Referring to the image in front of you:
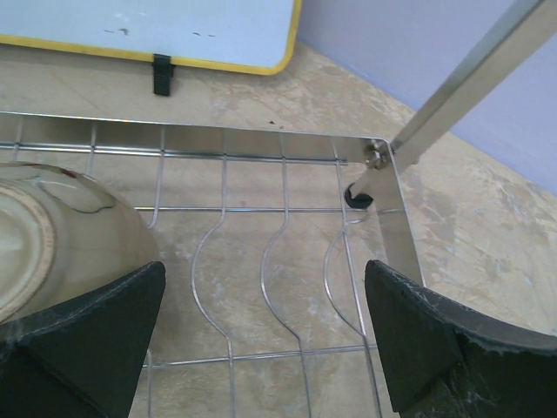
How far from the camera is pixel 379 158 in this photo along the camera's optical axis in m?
0.215

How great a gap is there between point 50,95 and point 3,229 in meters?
0.187

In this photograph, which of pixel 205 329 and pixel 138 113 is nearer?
pixel 205 329

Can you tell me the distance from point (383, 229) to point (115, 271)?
0.154 metres

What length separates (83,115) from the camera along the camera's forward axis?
0.832ft

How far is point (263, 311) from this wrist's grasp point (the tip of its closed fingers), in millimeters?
91

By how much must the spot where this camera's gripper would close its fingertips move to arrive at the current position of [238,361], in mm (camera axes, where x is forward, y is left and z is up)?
(64, 20, -70)

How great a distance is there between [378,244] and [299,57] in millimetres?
196

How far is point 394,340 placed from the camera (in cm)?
11.0

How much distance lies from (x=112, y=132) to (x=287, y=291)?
0.149 meters

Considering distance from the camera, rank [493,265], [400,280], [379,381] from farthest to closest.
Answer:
[493,265]
[379,381]
[400,280]

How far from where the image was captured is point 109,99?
0.865 feet

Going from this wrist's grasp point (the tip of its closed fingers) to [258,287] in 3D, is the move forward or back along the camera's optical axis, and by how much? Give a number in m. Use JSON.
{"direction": "forward", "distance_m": 0.086}

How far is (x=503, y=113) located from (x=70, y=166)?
363 millimetres

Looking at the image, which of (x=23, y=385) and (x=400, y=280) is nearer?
(x=23, y=385)

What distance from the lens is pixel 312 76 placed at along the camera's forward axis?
32.4 cm

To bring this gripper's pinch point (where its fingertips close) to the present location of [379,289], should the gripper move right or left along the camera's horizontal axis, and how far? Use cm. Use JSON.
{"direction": "right", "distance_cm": 4.4}

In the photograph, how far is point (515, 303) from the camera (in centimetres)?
27.6

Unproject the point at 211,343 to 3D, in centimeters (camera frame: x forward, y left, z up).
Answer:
(21.3, 4.5, -8.3)

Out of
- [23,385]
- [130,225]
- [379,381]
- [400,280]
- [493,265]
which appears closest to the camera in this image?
[23,385]

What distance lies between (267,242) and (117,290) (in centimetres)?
14.8

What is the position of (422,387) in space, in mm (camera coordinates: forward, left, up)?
(90, -37, -47)

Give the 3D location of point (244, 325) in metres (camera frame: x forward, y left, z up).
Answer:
(0.222, 0.025, -0.074)

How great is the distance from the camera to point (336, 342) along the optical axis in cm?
23.1

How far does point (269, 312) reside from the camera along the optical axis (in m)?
0.229

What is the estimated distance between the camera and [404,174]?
30.3 cm

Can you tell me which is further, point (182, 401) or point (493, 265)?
point (493, 265)
